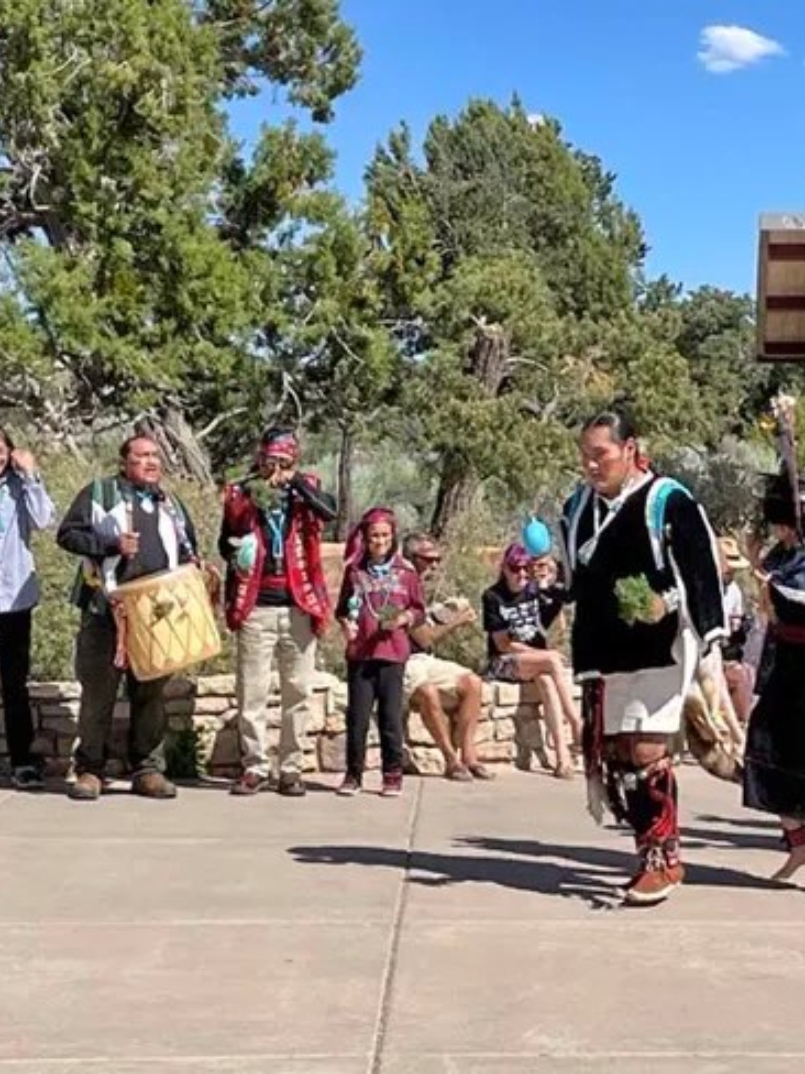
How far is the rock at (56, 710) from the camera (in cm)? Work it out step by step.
Edge pixels: (35, 710), (78, 710)
Physical size ≈ 23.4 cm
Size in the image = 78 − 35 = 43 px
Focal length ≈ 1670 px
Distance from the camera = focal length × physical size ÷ size in the image = 1670 × 23.4 ÷ 43 = 908.8 cm
